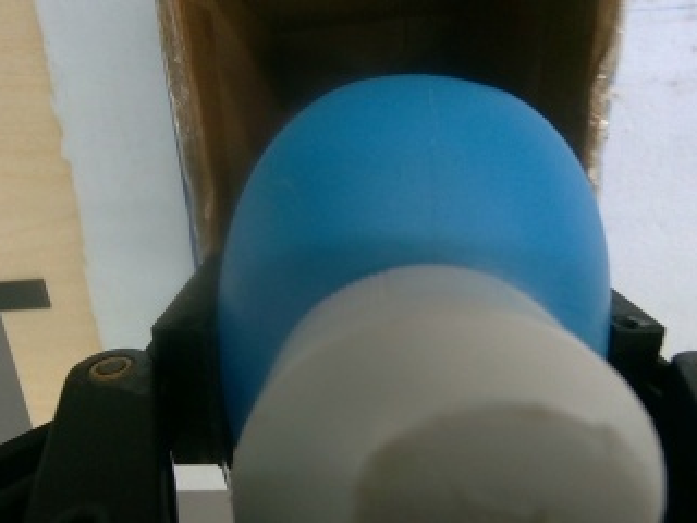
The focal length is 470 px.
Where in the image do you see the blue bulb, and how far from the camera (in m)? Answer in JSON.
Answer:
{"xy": [410, 219], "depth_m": 0.080}

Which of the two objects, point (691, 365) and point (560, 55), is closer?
point (691, 365)

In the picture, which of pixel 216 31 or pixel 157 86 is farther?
pixel 157 86

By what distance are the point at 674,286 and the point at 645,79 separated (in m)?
0.12

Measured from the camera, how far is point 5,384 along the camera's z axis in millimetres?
1076

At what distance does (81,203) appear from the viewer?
0.29 meters

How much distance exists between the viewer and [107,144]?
0.28 meters

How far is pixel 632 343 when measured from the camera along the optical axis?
0.304ft

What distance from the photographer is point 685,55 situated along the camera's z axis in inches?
10.04

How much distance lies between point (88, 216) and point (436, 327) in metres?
0.29

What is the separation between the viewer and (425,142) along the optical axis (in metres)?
0.09

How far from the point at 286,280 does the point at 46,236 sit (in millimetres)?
295

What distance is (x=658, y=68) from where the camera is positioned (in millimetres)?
257

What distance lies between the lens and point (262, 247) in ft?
0.28

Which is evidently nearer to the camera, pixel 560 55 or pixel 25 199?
pixel 560 55

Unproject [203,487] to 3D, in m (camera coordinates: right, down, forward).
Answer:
(-0.103, 0.160, 0.332)

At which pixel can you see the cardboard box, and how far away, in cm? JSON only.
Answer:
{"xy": [225, 99], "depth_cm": 13.7}

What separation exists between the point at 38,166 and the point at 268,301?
28.5cm

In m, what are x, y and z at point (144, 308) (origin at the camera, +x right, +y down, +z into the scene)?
(-0.133, 0.031, 0.306)
